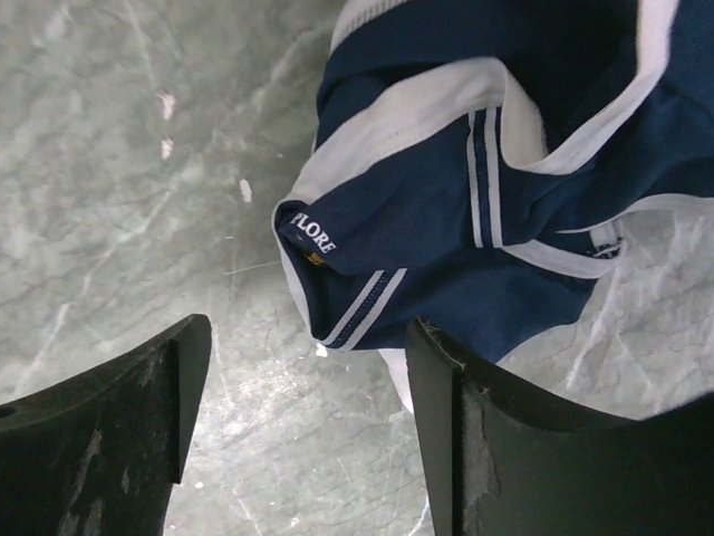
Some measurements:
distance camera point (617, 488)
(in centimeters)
5.0

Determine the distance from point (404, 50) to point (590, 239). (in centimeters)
9.9

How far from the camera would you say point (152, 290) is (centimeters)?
17.9

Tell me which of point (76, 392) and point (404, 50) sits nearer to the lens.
point (76, 392)

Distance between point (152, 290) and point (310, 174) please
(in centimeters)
8.3

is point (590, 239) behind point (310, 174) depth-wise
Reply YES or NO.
YES

